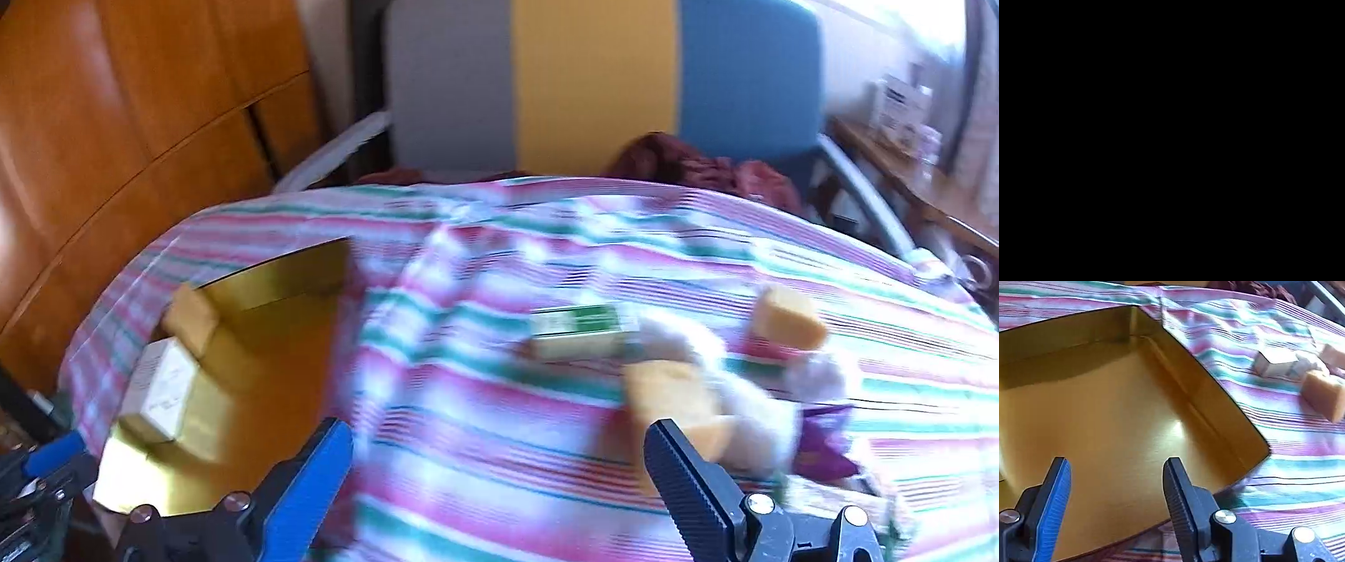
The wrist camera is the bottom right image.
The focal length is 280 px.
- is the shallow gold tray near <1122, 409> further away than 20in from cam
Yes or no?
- No
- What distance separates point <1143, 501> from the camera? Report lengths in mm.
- The depth is 241mm.
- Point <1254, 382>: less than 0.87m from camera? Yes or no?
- Yes
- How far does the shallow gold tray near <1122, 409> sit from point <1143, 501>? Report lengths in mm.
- About 109mm apart.
